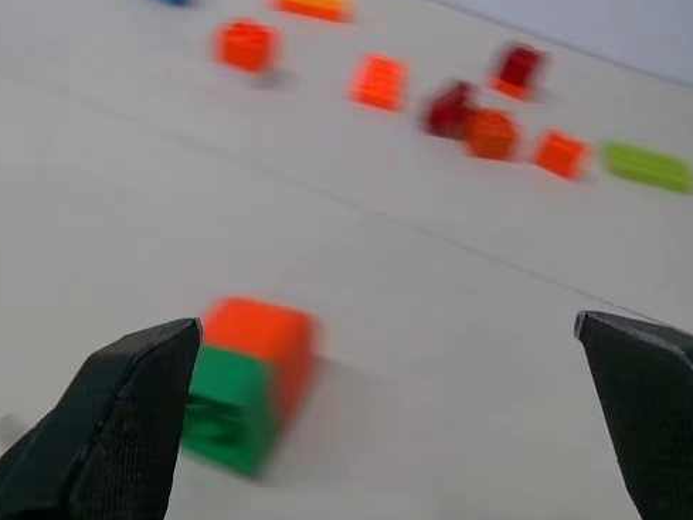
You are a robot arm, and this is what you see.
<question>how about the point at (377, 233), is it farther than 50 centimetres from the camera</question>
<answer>no</answer>
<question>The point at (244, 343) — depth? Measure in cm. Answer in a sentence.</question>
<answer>The estimated depth of the point at (244, 343) from the camera is 17.8 centimetres.</answer>
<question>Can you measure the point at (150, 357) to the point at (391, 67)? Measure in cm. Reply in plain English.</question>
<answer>Straight-line distance, the point at (150, 357) to the point at (391, 67): 39.2 centimetres.</answer>
